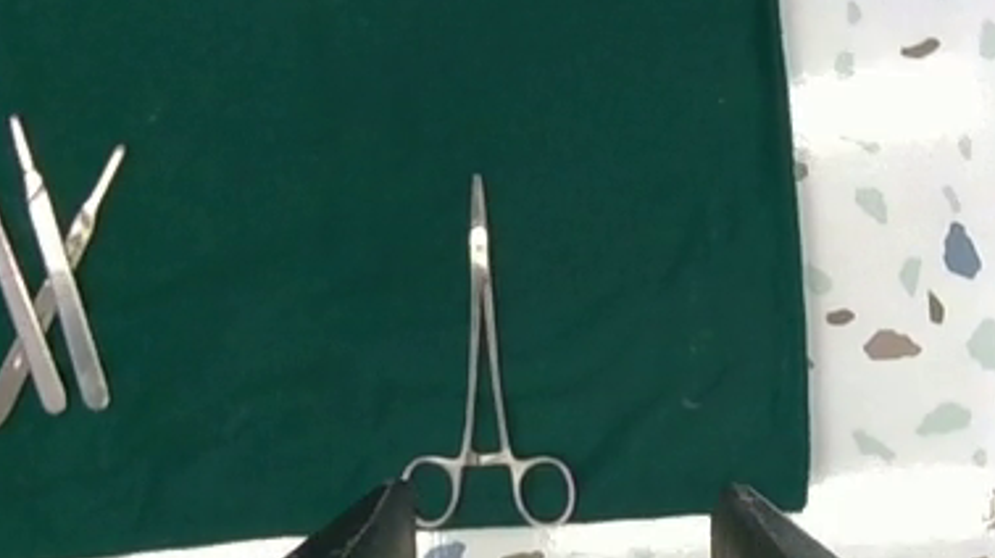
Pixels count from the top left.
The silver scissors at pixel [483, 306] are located 26.9cm from the end effector's fingertips.
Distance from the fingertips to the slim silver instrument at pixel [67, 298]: 35.5cm.
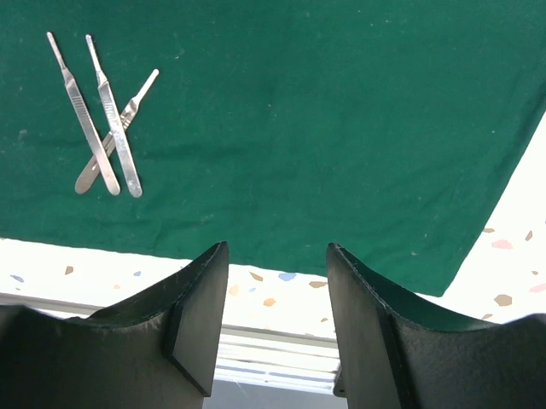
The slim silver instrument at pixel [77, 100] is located 20.4cm from the end effector's fingertips.
